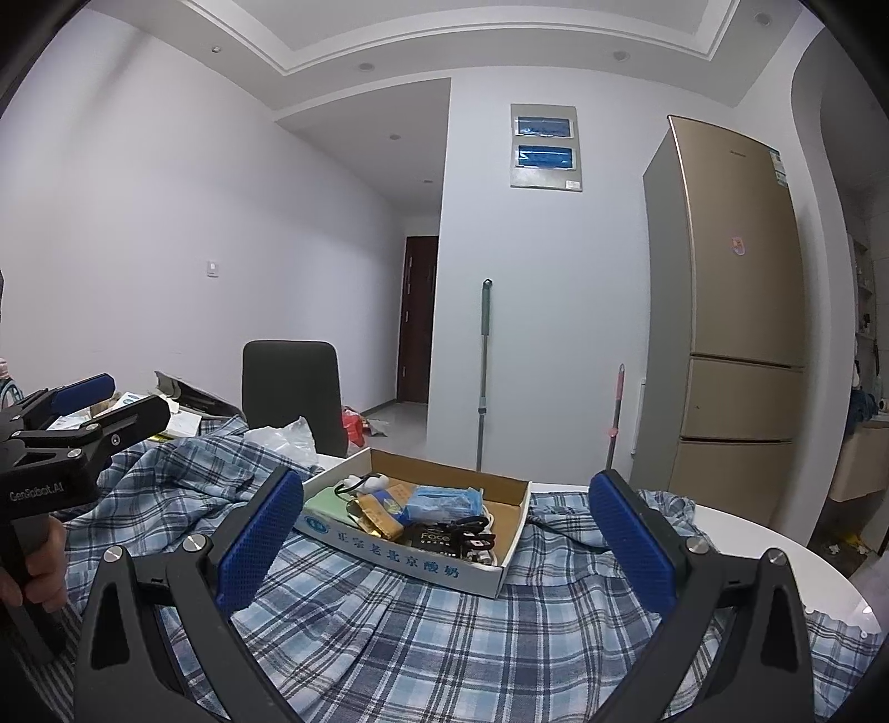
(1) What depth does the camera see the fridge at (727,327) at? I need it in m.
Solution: 0.750 metres
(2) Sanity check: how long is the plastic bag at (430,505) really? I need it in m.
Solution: 0.080 metres
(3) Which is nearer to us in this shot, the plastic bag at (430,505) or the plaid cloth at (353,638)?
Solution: the plaid cloth
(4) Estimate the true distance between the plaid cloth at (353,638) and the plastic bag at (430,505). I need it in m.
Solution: 0.162 metres
